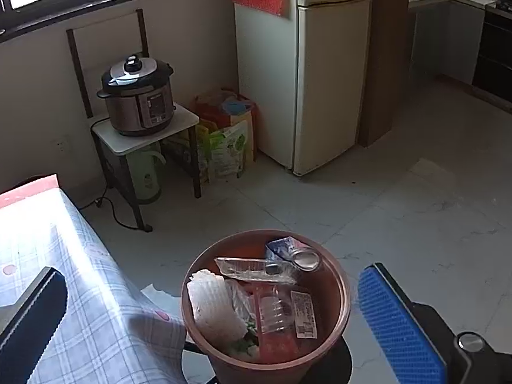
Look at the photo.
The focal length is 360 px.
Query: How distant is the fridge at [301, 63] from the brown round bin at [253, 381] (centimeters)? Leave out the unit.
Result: 126.6
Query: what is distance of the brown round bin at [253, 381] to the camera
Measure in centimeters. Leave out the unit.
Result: 48.0
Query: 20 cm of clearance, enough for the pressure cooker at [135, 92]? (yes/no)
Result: No.
